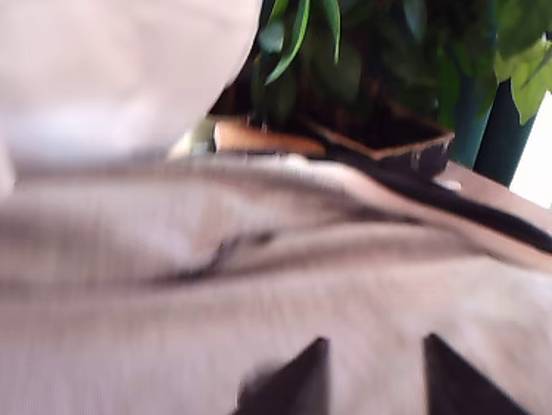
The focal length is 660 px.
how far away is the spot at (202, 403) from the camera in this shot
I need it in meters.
0.335
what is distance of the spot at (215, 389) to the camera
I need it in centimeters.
34.4
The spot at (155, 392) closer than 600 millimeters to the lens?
Yes
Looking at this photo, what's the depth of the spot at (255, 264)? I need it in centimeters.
42.2
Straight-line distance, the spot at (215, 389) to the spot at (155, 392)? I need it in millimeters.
29
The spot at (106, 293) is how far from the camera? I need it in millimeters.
388
